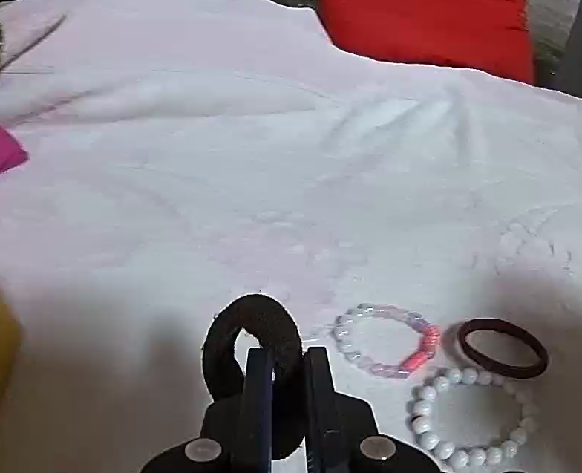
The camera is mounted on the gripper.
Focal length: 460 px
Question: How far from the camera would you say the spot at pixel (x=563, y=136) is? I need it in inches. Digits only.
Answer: 18.9

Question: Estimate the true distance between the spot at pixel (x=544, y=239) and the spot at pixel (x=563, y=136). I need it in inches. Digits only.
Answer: 9.7

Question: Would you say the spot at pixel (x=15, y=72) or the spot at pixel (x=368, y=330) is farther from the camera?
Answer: spot at pixel (x=15, y=72)

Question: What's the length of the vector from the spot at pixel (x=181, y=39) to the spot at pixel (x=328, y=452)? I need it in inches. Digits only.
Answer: 19.2

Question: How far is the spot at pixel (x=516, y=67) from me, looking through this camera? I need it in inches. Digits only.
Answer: 27.8

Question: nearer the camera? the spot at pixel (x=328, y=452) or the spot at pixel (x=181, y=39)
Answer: spot at pixel (x=328, y=452)

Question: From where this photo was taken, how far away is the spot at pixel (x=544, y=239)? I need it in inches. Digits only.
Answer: 12.5

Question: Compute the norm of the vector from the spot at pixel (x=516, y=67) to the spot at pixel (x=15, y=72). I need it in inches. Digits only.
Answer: 30.5

